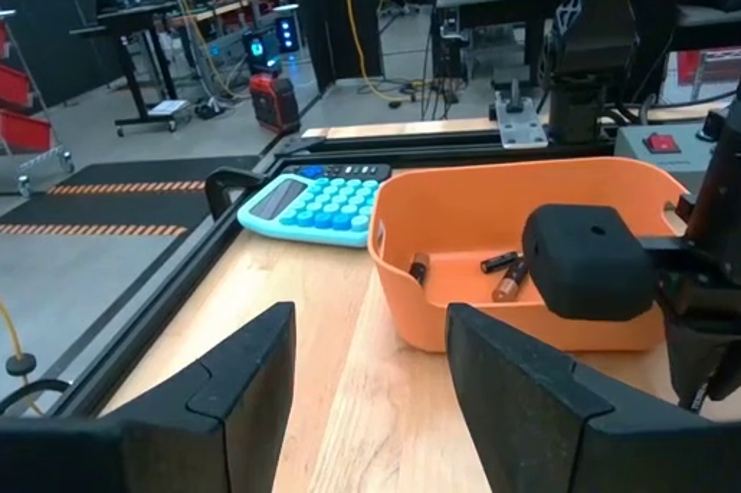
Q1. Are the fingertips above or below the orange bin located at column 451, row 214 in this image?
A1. Below

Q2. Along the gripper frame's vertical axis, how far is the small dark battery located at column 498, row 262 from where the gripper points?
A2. Down: 92 millimeters

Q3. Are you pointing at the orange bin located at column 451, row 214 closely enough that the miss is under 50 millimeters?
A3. Nope

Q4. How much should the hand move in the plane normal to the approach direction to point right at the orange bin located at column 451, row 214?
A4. Right: 83 millimeters, then down: 59 millimeters

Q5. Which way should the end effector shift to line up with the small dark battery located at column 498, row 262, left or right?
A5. Right

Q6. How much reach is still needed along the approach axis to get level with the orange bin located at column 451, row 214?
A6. 277 millimeters

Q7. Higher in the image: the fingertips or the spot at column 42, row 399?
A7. The fingertips

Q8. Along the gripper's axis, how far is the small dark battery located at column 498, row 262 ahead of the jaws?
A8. 254 millimeters

